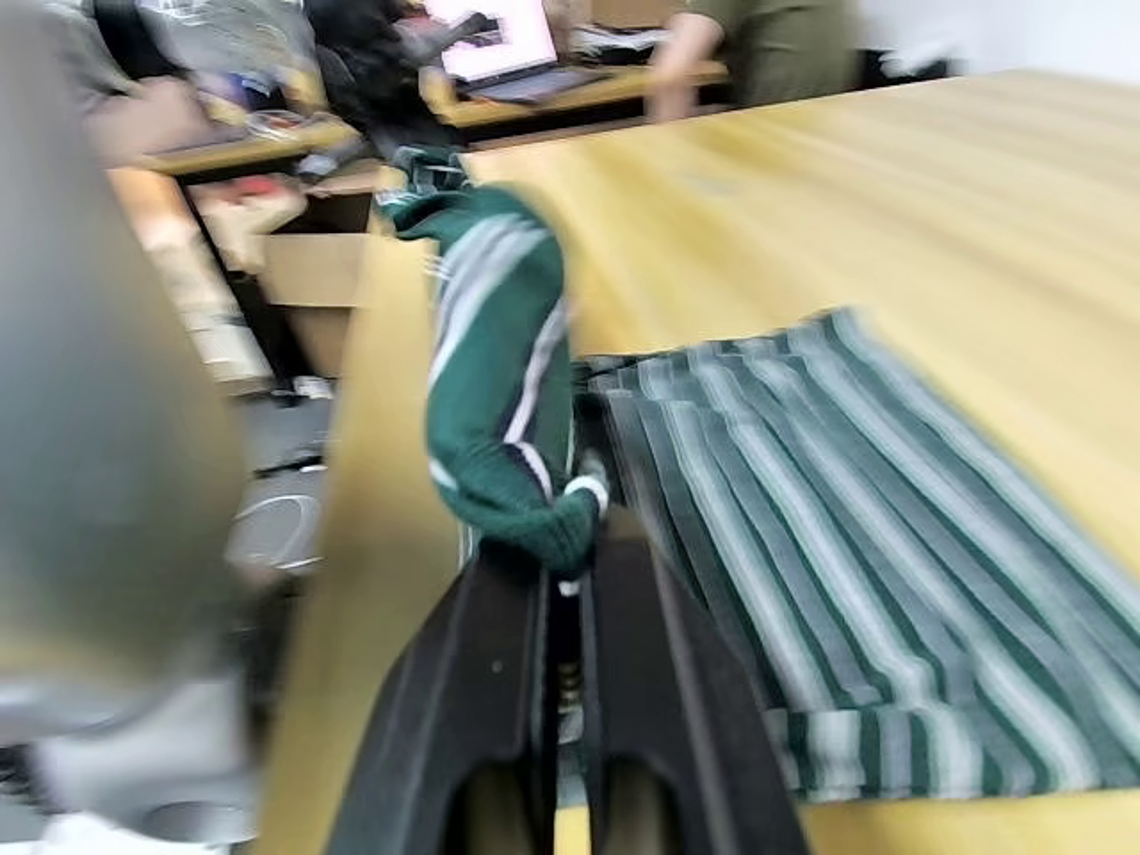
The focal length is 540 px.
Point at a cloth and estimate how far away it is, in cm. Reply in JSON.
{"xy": [880, 595], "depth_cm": 20.6}
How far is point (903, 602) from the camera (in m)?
0.202
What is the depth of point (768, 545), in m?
0.229
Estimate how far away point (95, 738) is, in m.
0.201
